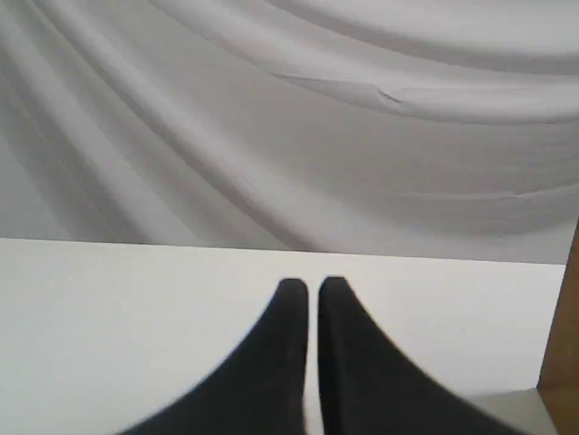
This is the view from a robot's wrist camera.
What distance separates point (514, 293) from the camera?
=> 0.642 m
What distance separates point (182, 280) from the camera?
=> 0.666 m
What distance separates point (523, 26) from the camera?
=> 1.074 m
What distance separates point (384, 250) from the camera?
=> 1.346 m
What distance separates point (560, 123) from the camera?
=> 1.183 m
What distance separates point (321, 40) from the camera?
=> 1.107 m
